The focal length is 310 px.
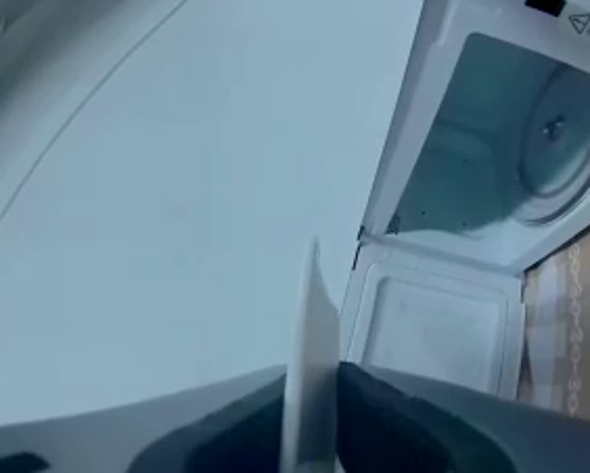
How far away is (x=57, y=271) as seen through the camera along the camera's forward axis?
0.794m

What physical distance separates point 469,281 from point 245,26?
4.624 ft

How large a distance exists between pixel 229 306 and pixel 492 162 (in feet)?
2.051

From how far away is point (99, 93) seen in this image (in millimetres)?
1111

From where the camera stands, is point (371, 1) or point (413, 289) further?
point (371, 1)

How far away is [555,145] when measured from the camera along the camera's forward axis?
0.290 meters

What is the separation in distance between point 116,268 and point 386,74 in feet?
3.601

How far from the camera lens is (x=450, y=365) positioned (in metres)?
0.349

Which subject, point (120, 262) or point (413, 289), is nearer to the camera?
point (413, 289)

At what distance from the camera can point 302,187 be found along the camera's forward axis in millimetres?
860

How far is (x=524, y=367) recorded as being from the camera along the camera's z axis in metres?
0.327

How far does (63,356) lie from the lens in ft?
2.282

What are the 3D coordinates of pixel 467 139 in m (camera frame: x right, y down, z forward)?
(0.294, -0.165, 0.475)

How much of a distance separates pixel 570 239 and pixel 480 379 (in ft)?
0.668

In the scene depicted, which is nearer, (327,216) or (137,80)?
(327,216)

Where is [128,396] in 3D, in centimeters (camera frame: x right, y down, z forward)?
(-38.4, 36.8, 65.5)

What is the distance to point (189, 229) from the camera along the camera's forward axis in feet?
2.707
